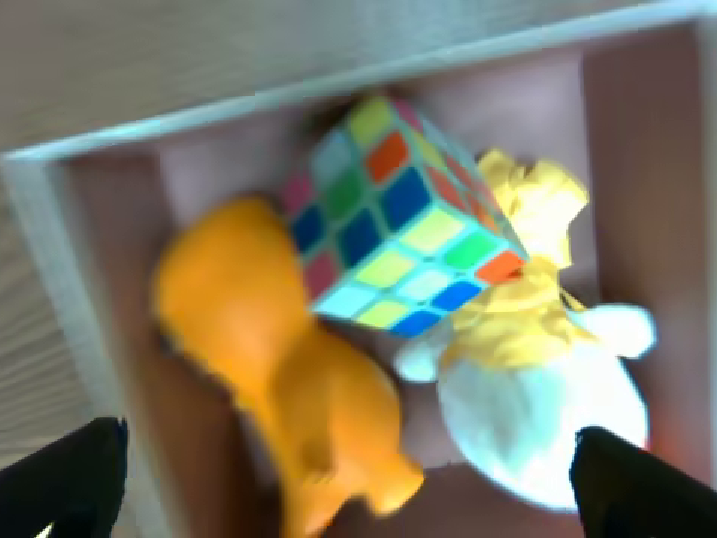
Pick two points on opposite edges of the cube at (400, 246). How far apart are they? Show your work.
Real size: about 7.6 cm
Endpoints: (330, 132), (443, 315)
Size in pixels = sqrt((443 - 330)^2 + (315 - 132)^2) = 215 px
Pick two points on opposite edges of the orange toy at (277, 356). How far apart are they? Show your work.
Real size: about 12.3 cm
Endpoints: (201, 222), (357, 495)
Size in pixels = sqrt((357 - 201)^2 + (495 - 222)^2) = 314 px
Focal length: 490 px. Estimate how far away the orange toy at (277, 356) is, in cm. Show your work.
Depth = focal length * real size / size in pixels = 490 * 12.3 / 314 = 19.2 cm
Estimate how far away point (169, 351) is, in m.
0.18
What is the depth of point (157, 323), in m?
0.18
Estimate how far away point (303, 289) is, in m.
0.18
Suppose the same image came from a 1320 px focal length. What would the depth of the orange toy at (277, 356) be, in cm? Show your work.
Depth = focal length * real size / size in pixels = 1320 * 12.3 / 314 = 51.7 cm
